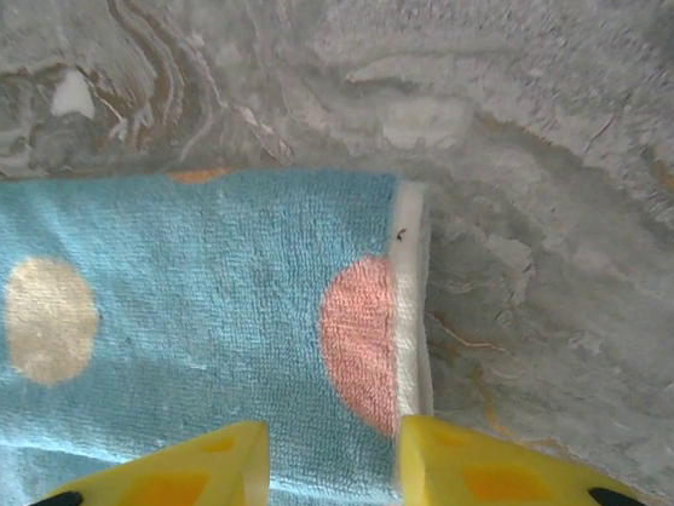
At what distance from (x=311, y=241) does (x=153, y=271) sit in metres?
0.054

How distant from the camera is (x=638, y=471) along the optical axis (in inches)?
4.55

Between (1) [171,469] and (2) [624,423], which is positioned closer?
(1) [171,469]

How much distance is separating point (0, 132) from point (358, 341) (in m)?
0.175

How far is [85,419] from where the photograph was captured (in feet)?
0.489

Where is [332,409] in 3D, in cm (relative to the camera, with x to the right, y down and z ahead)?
(-0.1, 4.0, 12.1)

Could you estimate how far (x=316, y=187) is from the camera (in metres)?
0.125

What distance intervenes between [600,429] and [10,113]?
0.233 meters

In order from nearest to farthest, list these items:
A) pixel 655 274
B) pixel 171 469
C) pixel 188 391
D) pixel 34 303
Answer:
1. pixel 171 469
2. pixel 655 274
3. pixel 188 391
4. pixel 34 303

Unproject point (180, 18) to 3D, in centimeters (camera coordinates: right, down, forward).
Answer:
(-5.3, -8.0, 16.0)

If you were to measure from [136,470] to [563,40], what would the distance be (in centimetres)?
13.4

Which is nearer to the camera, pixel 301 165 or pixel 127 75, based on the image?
pixel 301 165

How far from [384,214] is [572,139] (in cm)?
5.2

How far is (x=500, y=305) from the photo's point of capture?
0.414 ft

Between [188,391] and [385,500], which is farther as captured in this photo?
[188,391]

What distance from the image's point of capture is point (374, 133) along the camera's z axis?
0.138 meters

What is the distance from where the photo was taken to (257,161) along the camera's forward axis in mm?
151

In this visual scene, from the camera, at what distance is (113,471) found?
69 millimetres

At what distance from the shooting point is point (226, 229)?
0.434 feet

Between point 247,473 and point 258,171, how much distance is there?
3.38 inches

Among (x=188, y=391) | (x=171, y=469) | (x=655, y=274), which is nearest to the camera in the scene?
(x=171, y=469)

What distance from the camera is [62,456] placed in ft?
0.544

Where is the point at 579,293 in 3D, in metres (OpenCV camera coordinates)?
(0.061, 0.010, 0.120)
